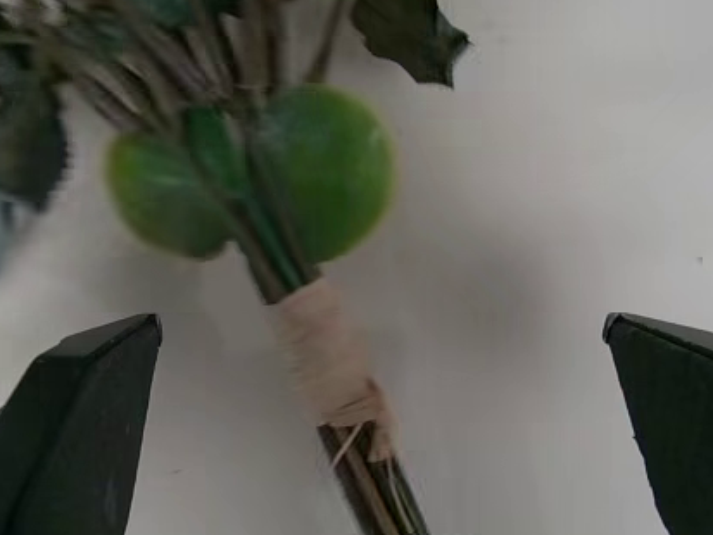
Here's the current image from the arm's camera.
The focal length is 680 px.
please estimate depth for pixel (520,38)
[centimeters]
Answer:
15.6 cm.
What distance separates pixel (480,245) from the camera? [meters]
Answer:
0.148 m.
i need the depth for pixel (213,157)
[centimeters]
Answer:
12.2 cm.
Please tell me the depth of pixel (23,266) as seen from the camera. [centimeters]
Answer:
14.3 cm.
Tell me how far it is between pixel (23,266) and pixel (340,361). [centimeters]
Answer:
7.3 cm.
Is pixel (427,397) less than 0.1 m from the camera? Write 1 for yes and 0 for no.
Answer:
0
